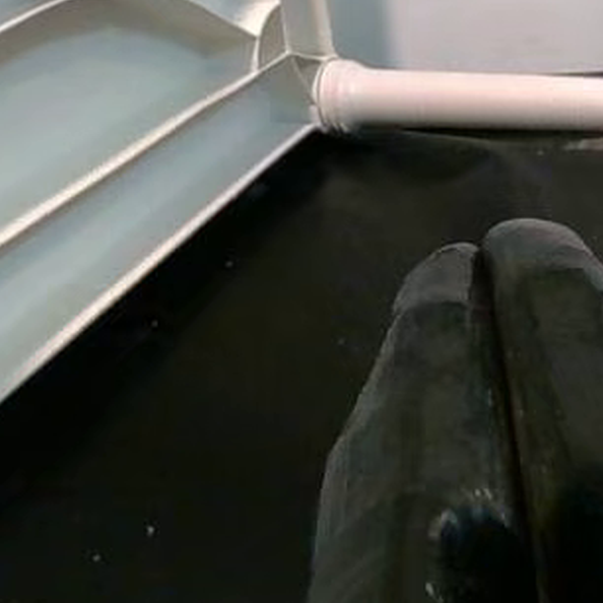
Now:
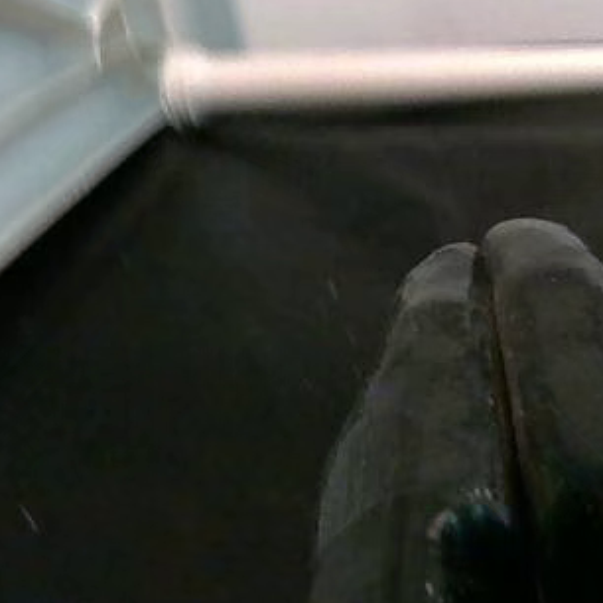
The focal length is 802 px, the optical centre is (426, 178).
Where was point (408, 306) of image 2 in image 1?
on the gripper
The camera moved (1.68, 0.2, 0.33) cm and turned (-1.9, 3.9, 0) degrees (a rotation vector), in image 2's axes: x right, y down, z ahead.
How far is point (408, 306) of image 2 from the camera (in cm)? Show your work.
In image 1: it moves with the camera, so can't triangulate
Estimated depth ≈ 7.6 cm
